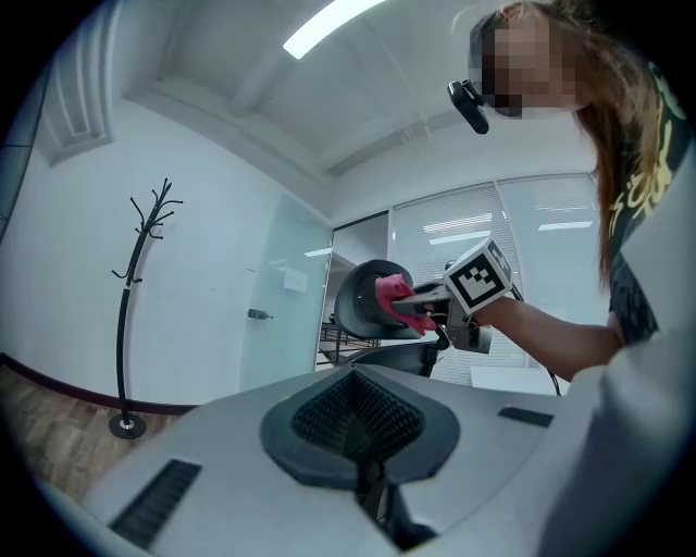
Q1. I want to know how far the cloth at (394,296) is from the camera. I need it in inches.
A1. About 11 in

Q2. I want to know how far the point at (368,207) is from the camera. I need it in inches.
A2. About 79 in

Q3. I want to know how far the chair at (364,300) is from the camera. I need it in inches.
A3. About 13 in

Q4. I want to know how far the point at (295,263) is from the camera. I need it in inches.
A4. About 71 in

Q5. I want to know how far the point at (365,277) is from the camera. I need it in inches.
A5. About 14 in

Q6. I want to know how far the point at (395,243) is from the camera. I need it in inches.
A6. About 65 in

